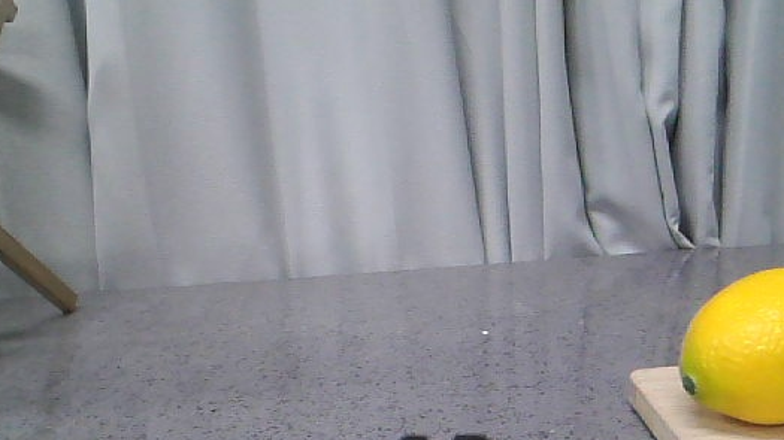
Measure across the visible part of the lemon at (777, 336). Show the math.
Real size: about 6.8 cm
Endpoints: (777, 269), (777, 424)
Size in pixels = 424 - 269 = 155 px
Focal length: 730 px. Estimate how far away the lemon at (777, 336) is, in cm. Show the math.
Depth = focal length * real size / size in pixels = 730 * 6.8 / 155 = 32.0 cm
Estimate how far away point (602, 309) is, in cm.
56.3
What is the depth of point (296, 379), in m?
0.462
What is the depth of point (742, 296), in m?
0.321
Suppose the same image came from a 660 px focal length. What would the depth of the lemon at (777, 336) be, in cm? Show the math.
Depth = focal length * real size / size in pixels = 660 * 6.8 / 155 = 29.0 cm
